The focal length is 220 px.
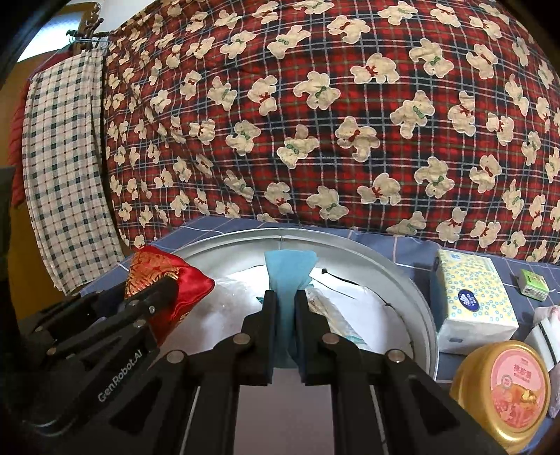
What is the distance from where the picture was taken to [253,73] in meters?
0.301

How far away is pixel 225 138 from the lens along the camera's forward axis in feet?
1.264

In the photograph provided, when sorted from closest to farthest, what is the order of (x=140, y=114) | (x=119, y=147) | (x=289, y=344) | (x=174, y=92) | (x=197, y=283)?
1. (x=289, y=344)
2. (x=197, y=283)
3. (x=174, y=92)
4. (x=140, y=114)
5. (x=119, y=147)

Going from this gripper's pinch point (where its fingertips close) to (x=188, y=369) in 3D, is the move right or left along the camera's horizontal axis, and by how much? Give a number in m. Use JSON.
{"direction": "left", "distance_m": 0.034}

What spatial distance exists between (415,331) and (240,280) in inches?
8.24

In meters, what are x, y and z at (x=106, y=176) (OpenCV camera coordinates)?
(-0.685, -0.254, 0.602)

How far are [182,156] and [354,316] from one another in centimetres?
52.6

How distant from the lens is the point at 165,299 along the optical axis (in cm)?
12.7

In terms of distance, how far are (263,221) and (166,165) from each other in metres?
0.350

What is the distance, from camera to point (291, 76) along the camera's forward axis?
0.283 metres

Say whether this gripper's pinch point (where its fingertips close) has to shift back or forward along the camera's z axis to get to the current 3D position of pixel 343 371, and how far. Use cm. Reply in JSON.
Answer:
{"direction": "back", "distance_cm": 7.2}

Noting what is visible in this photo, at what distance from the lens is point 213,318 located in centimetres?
21.2

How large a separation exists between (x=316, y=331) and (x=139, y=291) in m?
0.113

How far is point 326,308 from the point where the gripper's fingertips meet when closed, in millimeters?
71

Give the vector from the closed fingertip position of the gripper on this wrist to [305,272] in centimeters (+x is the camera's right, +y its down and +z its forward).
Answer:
(1.2, -1.8, -0.5)

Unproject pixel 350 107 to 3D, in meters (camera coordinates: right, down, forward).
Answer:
(0.105, -0.208, 0.277)

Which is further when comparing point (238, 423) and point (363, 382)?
point (238, 423)

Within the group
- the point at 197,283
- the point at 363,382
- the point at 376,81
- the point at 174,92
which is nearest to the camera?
the point at 363,382

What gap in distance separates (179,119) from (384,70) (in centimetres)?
43.0

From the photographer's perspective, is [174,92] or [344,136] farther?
[174,92]

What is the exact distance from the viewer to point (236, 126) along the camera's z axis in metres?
0.366

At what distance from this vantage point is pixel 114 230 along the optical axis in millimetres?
659

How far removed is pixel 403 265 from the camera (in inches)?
11.29

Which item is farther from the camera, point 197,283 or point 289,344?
point 197,283

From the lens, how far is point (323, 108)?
0.957 ft

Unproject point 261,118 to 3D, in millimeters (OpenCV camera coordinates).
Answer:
(-38, -220, 339)

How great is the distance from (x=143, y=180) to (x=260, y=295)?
607 millimetres
